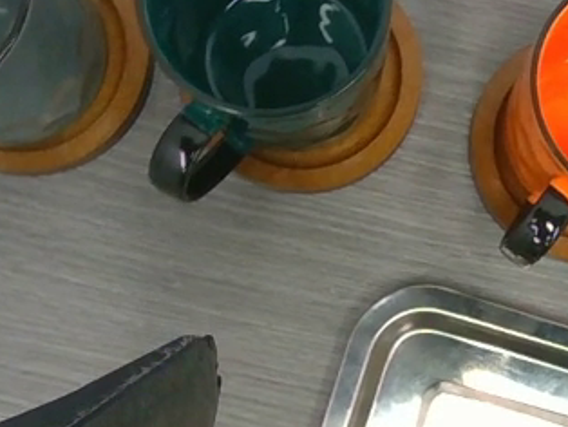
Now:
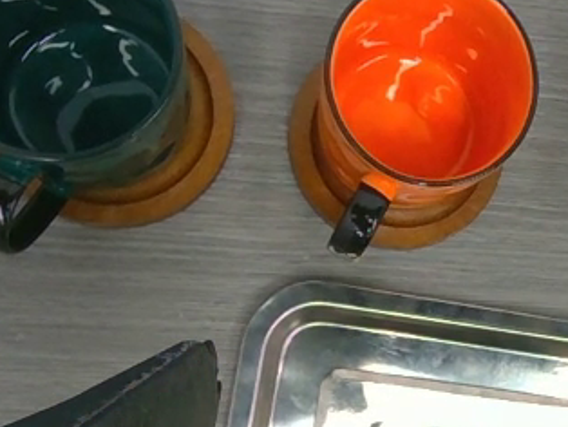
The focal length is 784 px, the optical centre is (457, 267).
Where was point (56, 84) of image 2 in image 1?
[252, 37]
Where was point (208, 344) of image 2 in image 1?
on the gripper
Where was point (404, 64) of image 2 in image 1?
out of view
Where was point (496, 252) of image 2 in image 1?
out of view
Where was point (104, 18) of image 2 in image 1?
out of view
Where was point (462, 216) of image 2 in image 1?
out of view
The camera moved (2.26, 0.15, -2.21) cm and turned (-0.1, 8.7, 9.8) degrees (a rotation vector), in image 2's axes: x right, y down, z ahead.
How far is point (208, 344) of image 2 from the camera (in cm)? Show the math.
In image 1: it moves with the camera, so can't triangulate
Depth by eye ≈ 14.6 cm
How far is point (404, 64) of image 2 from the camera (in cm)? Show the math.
In image 1: out of view, so can't triangulate
Depth by eye ≈ 37.5 cm
